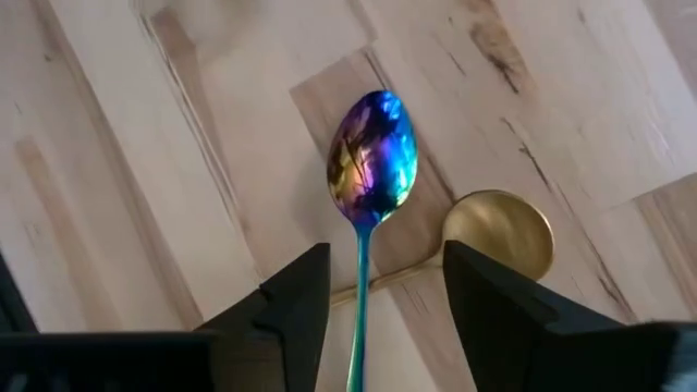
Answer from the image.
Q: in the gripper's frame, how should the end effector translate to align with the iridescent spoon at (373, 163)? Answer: Shift it 0.4 centimetres left and 2.1 centimetres up.
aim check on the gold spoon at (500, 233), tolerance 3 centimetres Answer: no
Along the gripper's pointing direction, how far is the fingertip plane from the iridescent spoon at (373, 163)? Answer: It's 3.0 centimetres.
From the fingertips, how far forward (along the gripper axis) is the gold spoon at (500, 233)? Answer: Close to 2.9 centimetres.
